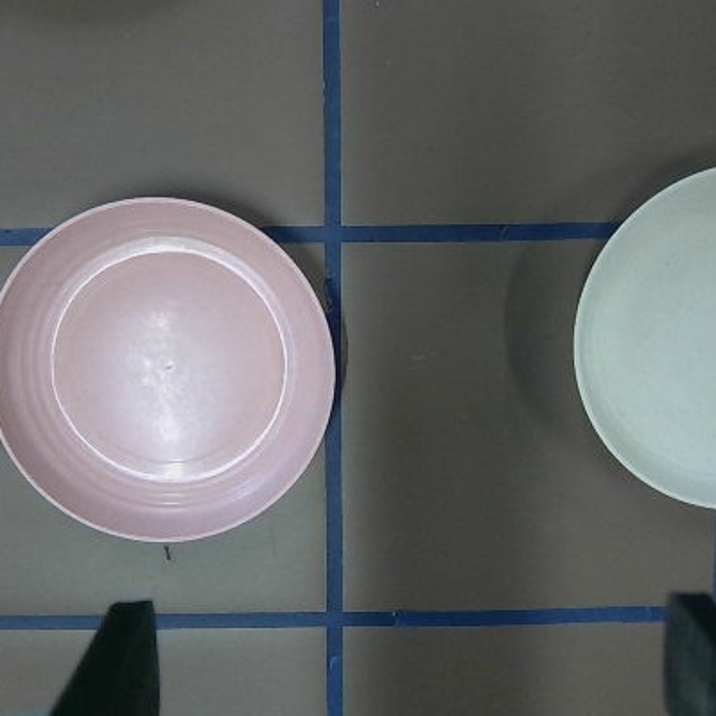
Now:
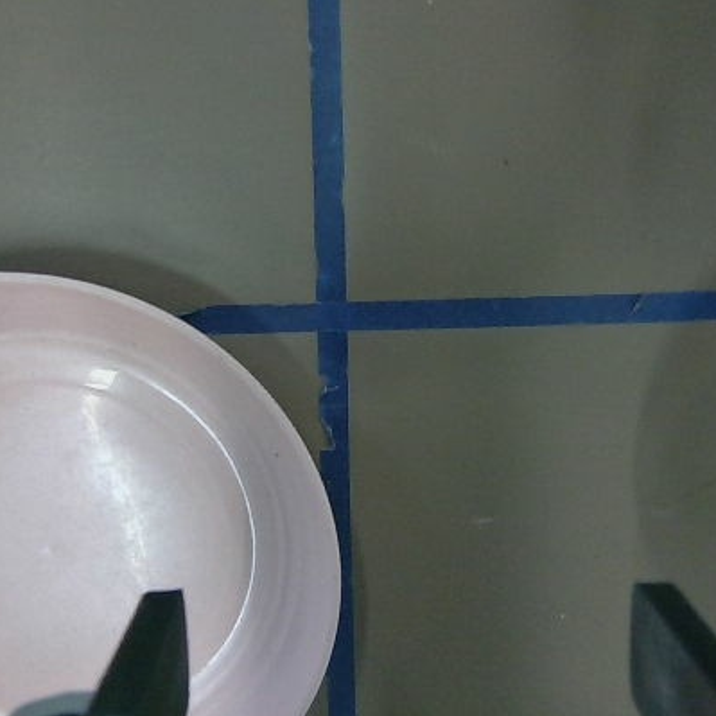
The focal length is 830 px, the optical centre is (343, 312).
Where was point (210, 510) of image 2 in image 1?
[261, 345]
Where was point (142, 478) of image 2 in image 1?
[223, 325]
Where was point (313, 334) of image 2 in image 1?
[322, 244]
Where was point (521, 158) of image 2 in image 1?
[438, 147]
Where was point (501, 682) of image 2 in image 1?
[429, 458]
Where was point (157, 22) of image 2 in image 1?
[244, 71]
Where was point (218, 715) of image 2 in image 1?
[261, 470]
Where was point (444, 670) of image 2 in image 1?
[395, 449]
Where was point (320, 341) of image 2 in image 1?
[326, 248]
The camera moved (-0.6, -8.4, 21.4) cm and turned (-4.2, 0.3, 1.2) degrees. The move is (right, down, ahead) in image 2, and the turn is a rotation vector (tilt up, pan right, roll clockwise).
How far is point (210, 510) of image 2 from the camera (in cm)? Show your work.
Match in image 1: (261, 345)
Lens distortion: small
Without the rotation = (261, 345) rotated by (4.2, -0.3, -1.2) degrees = (257, 286)
Parallax in y = 286 - 510 = -224 px
Pixels from centre = 286 - 312 = -26 px
Depth = (focal length * move down - pixels from centre * move ahead) / parallax = (830 * (-8.4) - (-26) * 21.4) / (-224) = (-6972 - (-556.4)) / (-224) = -6415.6 / (-224) = 28.6 cm
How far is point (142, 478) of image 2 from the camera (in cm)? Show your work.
Match in image 1: (223, 325)
Lens distortion: small
Without the rotation = (223, 325) rotated by (4.2, -0.3, -1.2) degrees = (218, 267)
Parallax in y = 267 - 478 = -211 px
Pixels from centre = 267 - 312 = -45 px
Depth = (focal length * move down - pixels from centre * move ahead) / parallax = (830 * (-8.4) - (-45) * 21.4) / (-211) = (-6972 - (-963)) / (-211) = -6009 / (-211) = 28.5 cm
